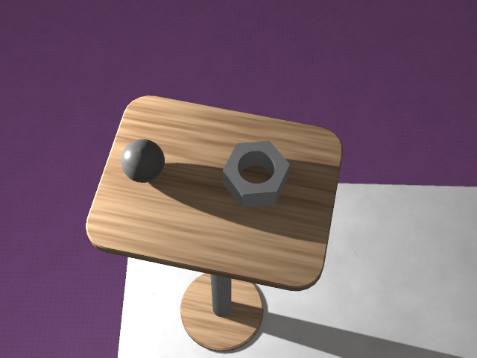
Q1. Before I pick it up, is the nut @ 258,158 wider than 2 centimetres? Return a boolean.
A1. true

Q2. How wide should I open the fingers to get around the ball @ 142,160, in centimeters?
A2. 3 centimetres wide.

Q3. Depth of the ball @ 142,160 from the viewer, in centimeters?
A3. I'd say 45 centimetres.

